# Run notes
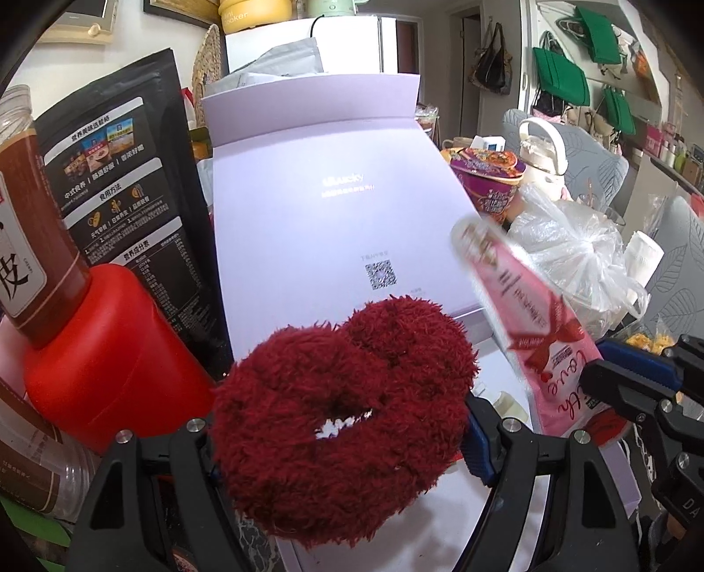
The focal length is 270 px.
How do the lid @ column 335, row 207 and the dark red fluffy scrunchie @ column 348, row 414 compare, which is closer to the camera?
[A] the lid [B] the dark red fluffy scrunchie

[B]

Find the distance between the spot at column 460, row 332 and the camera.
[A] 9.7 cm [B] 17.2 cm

[A]

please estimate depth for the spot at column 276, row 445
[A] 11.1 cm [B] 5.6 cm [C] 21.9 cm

[B]

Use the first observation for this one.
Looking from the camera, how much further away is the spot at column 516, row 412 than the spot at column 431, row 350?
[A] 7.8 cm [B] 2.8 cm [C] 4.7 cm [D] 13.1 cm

[A]

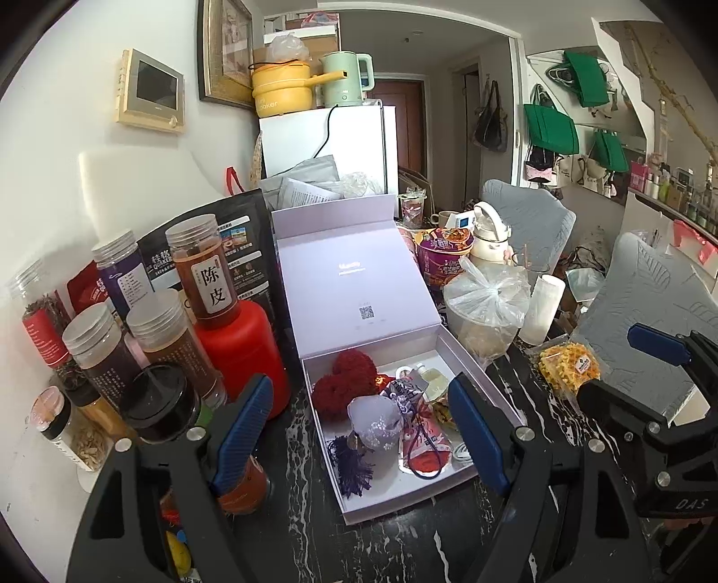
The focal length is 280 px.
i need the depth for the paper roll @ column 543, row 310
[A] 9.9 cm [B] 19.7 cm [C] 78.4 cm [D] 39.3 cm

[D]

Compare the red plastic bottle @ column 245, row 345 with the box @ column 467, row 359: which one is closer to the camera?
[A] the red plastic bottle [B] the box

[A]

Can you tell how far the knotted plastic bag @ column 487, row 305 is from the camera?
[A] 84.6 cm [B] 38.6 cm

[B]

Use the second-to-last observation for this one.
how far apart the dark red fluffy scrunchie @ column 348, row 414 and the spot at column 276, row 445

2.4 cm.

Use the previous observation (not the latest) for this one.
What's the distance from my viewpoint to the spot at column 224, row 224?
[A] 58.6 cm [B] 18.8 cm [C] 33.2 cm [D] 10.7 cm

[B]

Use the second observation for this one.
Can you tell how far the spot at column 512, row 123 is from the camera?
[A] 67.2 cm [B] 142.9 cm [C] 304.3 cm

[B]

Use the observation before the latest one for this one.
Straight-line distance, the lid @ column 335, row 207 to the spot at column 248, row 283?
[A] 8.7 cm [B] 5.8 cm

[A]

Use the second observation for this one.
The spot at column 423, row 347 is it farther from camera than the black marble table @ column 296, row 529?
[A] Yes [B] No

[A]

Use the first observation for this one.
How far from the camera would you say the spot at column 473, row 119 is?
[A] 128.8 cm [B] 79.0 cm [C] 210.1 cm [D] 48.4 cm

[C]

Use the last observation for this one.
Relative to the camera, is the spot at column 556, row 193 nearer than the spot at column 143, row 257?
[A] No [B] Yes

[A]

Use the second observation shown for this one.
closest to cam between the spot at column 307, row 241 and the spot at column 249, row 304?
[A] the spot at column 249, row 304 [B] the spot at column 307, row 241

[A]

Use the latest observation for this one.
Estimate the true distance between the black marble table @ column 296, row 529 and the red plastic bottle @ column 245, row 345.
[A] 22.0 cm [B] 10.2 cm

[A]

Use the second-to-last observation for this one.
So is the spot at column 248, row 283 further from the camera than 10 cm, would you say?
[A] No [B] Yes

[B]

